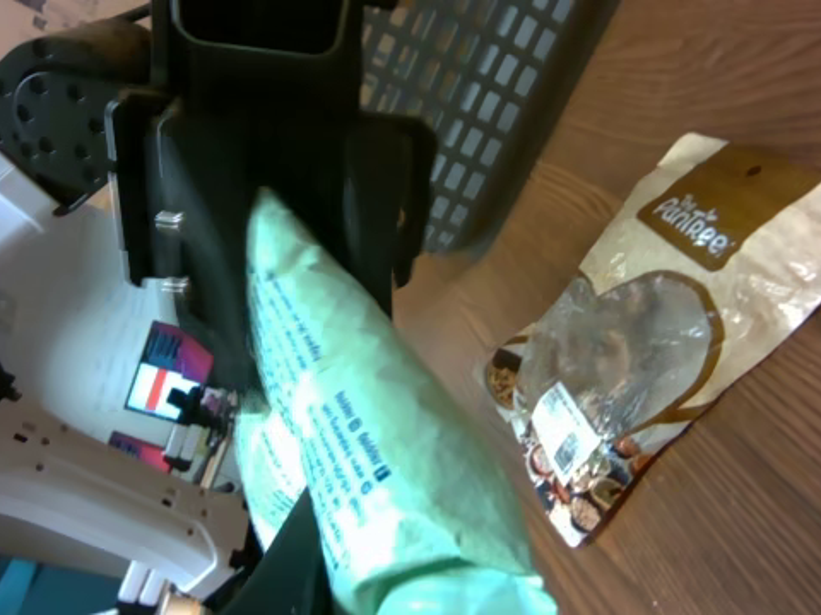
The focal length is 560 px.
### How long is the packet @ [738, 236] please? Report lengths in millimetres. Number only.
217

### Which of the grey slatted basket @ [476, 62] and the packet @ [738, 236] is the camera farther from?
grey slatted basket

